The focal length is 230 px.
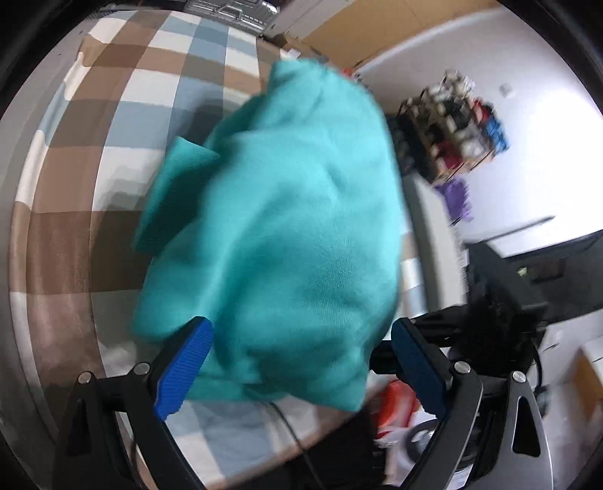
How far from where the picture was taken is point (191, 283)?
9.4 centimetres

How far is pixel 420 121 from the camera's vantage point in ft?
3.783

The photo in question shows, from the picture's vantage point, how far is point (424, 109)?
1131 millimetres

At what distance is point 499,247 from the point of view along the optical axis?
1079 millimetres

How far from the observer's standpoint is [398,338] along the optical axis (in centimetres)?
10.0

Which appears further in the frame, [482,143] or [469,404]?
[482,143]

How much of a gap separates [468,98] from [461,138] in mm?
301

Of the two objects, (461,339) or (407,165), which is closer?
(461,339)

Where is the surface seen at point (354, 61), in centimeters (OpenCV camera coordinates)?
(48.9, -180.7, 153.0)

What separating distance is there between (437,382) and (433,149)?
147.9cm

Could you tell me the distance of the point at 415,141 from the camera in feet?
4.081

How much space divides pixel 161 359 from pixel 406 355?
100 mm

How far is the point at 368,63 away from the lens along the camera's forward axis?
60.63 inches

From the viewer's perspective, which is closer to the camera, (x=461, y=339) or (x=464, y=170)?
(x=461, y=339)

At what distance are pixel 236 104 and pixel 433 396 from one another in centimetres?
30.3

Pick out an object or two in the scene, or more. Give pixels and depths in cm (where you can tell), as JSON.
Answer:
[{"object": "shoe rack", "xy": [452, 132], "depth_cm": 101.0}, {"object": "large teal sweatshirt", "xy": [286, 234]}, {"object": "purple bag", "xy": [456, 196], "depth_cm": 107.2}]

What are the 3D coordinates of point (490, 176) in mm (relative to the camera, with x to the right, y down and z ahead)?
(1206, -513, 1039)

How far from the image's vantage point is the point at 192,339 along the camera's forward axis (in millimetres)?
81
